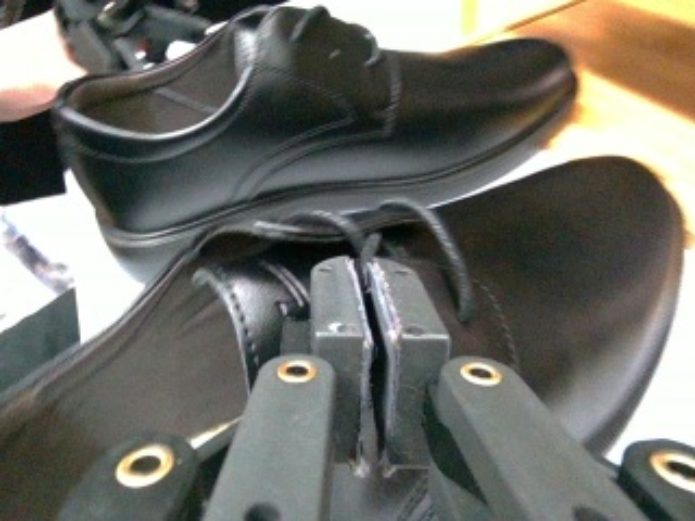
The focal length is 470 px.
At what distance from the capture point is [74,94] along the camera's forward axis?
203mm

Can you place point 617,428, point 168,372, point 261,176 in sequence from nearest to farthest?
point 168,372 → point 617,428 → point 261,176

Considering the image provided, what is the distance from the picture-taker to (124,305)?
9.69 inches

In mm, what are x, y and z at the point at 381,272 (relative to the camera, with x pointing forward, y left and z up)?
(104, -7, -3)

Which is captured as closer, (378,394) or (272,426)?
(272,426)

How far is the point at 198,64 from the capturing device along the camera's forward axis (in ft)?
0.698

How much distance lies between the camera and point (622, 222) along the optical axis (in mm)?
224

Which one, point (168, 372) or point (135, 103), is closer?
point (168, 372)

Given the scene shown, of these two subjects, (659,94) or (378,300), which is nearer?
(378,300)

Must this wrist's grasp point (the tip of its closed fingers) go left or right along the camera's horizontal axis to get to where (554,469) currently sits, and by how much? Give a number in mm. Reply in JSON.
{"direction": "right", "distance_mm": 23}

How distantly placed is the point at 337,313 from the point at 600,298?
148mm

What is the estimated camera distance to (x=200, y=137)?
19.7 centimetres

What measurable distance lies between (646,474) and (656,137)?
278 millimetres

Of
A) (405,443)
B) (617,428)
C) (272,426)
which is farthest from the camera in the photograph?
(617,428)

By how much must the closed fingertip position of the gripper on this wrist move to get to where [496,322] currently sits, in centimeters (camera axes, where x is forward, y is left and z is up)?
(3.8, -4.6, -1.3)

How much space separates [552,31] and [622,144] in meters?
0.146

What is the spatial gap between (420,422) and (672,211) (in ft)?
0.700

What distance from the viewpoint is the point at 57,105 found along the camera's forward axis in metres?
0.198

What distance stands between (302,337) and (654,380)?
163 mm

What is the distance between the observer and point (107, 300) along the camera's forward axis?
0.822ft

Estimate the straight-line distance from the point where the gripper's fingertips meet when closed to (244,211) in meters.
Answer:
0.132

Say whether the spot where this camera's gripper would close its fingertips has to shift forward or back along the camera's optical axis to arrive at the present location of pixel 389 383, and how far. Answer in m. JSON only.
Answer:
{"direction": "back", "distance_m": 0.032}

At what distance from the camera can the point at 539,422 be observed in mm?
63

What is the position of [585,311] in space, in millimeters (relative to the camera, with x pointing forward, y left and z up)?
(186, -90, -19)

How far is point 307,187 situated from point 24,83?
0.248 meters

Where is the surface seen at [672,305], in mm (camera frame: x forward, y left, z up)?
(205, -134, -18)

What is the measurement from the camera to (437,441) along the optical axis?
0.075 m
